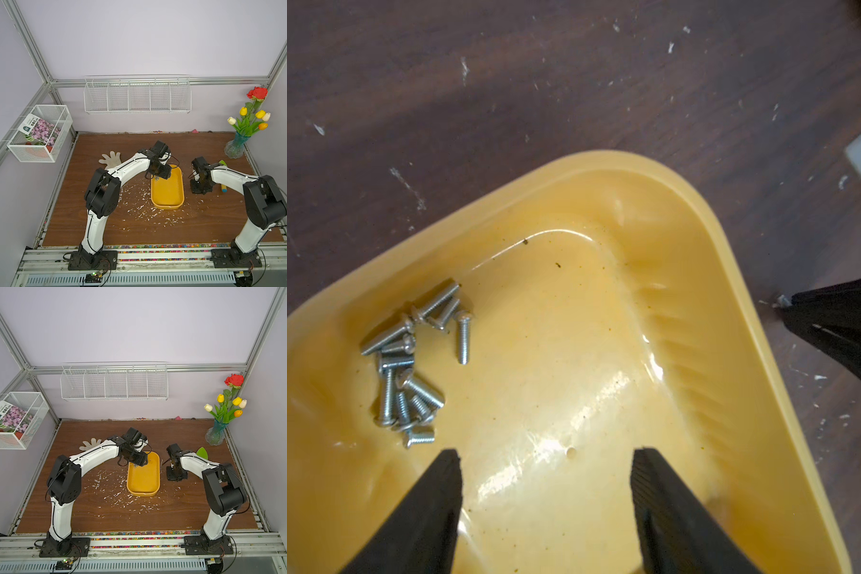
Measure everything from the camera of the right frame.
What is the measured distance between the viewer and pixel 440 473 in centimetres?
7.9

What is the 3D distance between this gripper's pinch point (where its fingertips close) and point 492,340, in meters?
0.074

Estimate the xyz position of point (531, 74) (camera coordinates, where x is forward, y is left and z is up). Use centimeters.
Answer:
(15.6, 2.1, 9.8)

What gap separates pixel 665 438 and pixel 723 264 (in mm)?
119

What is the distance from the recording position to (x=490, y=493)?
16.3 centimetres

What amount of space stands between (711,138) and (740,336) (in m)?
0.118

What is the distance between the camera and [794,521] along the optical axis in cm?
16.7

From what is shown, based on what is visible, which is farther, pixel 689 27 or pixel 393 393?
pixel 689 27

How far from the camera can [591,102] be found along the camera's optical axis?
16.8 cm

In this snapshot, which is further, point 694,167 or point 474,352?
point 694,167

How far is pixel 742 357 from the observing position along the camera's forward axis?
139 mm

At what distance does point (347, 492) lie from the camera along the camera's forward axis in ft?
0.409

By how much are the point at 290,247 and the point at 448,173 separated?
0.241 ft

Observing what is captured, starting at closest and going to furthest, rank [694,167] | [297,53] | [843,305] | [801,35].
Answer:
[297,53] < [843,305] < [694,167] < [801,35]

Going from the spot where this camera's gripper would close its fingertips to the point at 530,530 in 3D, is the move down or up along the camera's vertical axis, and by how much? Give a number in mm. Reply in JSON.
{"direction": "down", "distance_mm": 73}

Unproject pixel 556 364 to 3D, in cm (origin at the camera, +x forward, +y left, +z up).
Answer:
(17.0, 1.0, -3.9)

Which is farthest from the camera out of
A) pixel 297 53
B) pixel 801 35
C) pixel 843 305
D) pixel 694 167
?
pixel 801 35

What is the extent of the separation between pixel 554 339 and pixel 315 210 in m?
0.123

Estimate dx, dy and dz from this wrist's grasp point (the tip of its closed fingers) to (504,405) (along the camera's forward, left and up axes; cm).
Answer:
(6.6, 2.7, -0.7)

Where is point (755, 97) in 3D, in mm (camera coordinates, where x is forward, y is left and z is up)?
(204, -108, 107)

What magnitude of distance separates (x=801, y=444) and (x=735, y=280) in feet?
0.241

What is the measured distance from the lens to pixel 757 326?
0.127 m

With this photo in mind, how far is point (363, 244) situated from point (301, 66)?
0.072m

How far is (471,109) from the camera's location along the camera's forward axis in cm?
14.7

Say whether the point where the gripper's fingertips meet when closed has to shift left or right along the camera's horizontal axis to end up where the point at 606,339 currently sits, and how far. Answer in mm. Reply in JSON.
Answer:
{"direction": "right", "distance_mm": 26}

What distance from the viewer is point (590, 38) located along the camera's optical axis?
16.5cm

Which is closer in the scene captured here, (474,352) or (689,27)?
(474,352)
